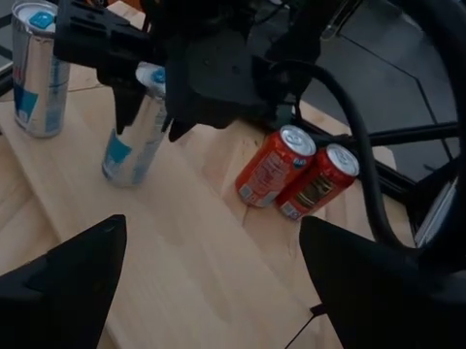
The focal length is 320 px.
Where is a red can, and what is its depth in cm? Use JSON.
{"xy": [283, 158], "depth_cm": 40.3}
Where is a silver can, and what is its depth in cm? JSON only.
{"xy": [40, 71], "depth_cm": 29.6}
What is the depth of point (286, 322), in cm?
33.7
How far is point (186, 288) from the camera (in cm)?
32.2
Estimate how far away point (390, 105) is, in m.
2.999
